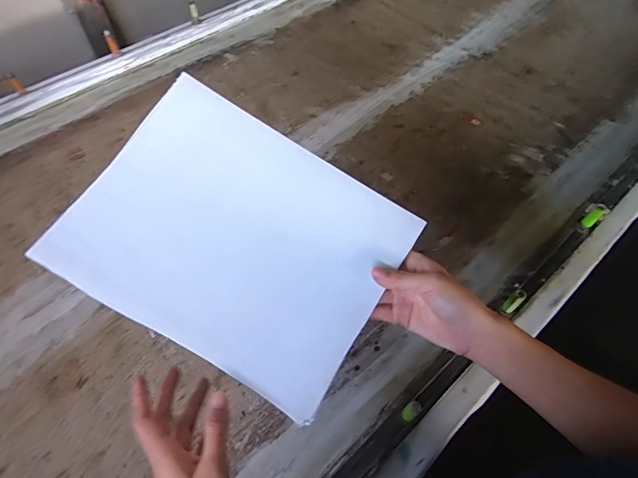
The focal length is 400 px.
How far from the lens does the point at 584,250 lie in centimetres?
60.2

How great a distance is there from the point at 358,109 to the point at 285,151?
16.72 inches

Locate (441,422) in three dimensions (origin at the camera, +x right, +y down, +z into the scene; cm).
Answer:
(14.7, 22.2, 48.6)

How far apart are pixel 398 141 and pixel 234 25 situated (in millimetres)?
500

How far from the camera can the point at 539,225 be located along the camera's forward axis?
0.63 metres

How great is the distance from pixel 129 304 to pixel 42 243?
0.287 feet

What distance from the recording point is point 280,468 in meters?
0.45

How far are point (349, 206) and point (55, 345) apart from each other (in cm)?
43.1

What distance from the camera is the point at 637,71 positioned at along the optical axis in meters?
0.84

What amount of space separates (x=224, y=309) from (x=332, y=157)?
0.43 m

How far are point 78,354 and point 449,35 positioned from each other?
0.94 meters

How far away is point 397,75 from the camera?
2.751 ft

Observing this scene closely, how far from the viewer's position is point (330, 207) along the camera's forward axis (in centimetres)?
38.3

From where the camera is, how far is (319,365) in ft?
1.14

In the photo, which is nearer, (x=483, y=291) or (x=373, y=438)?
(x=373, y=438)

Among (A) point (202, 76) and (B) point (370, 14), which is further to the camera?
(B) point (370, 14)

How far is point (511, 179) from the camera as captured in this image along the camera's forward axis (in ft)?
2.22

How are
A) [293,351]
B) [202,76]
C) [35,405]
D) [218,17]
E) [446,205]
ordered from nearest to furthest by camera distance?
[293,351], [35,405], [446,205], [202,76], [218,17]

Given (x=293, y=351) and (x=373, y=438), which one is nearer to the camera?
(x=293, y=351)

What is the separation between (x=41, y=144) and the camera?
72.2 cm

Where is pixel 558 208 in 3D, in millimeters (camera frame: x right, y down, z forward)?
(381, -49, 643)

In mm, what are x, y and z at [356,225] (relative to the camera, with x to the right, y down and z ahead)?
(35, -12, 380)

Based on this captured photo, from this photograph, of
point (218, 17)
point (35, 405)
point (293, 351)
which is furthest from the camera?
point (218, 17)
